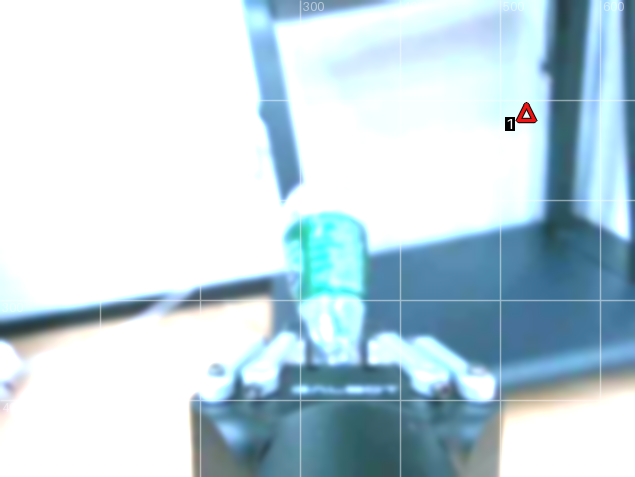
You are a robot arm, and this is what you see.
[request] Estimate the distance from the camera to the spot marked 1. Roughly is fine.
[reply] 82 cm.
